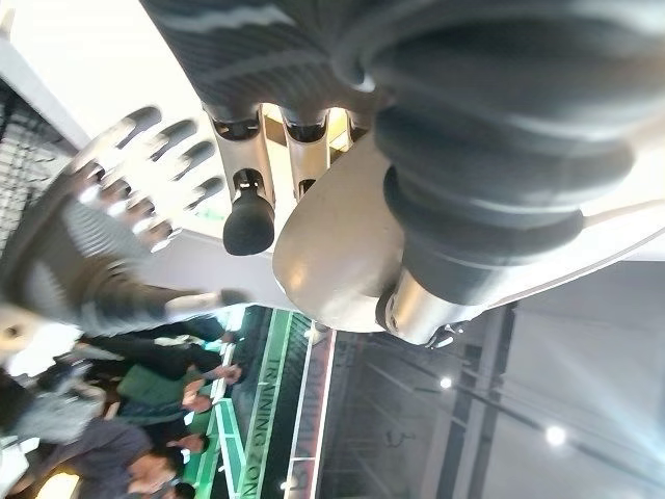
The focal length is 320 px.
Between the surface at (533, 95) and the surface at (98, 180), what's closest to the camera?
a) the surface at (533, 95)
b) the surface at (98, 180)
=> a)
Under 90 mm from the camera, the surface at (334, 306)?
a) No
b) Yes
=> a)
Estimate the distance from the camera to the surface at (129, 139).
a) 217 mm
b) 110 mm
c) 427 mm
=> a)
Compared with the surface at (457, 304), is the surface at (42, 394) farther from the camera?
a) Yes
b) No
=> a)
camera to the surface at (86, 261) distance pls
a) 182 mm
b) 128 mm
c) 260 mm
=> a)
